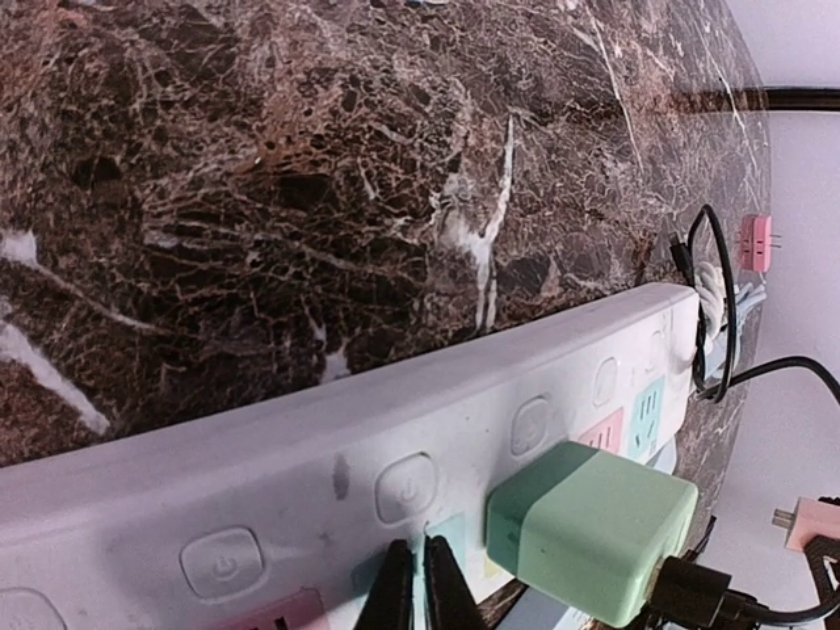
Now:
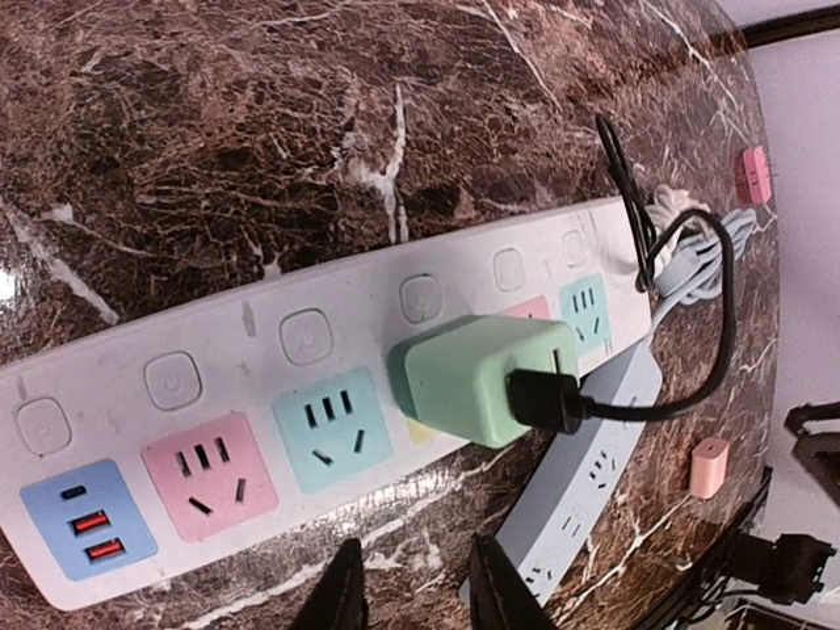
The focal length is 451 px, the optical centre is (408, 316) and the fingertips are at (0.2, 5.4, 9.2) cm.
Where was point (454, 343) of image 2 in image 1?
[589, 509]
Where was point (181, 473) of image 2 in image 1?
out of view
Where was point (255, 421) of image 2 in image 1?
[328, 595]
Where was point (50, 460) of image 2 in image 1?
out of view
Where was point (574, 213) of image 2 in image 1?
[661, 312]
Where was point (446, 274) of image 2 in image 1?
[558, 396]
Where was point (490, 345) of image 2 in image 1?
[635, 520]
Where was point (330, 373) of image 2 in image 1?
[424, 527]
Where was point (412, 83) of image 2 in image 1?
[525, 119]
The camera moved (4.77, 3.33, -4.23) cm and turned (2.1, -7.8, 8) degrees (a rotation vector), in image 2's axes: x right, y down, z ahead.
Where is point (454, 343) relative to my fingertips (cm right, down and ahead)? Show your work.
Same point in image 1: (589, 509)
Lens distortion: too large to triangulate
Estimated depth ≈ 12.5 cm
Right of the camera = (x − centre x) × depth ÷ focal length = (454 − 408) × 12.5 ÷ 451 = 1.3 cm
Down from the camera = (y − centre y) × depth ÷ focal length = (343 − 316) × 12.5 ÷ 451 = 0.7 cm
From the fingertips = (right, down, depth) − fingertips = (1.3, 0.7, 12.5) − (0.2, 5.4, 9.2) = (1.1, -4.7, 3.3) cm
Between the fingers? no
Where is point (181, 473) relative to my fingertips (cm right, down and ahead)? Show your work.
Same point in image 1: out of view, so can't triangulate
Estimated depth ≈ 11.3 cm
Right of the camera ≈ -6.5 cm
Down from the camera ≈ 4.5 cm
From the fingertips = (right, down, depth) − fingertips = (-6.5, 4.5, 11.3) − (0.2, 5.4, 9.2) = (-6.7, -0.9, 2.1) cm
Between the fingers? no
